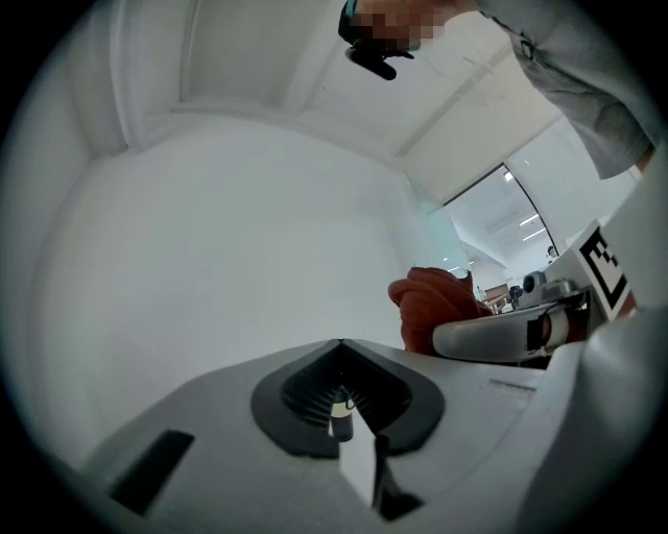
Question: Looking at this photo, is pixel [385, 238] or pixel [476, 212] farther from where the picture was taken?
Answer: pixel [476, 212]

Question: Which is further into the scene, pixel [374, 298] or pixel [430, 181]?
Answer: pixel [430, 181]

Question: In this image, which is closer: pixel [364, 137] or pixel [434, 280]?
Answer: pixel [434, 280]

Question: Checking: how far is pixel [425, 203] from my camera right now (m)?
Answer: 1.36 metres

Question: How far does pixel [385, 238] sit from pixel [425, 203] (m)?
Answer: 0.80 metres

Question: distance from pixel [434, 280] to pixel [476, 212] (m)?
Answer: 2.74 metres

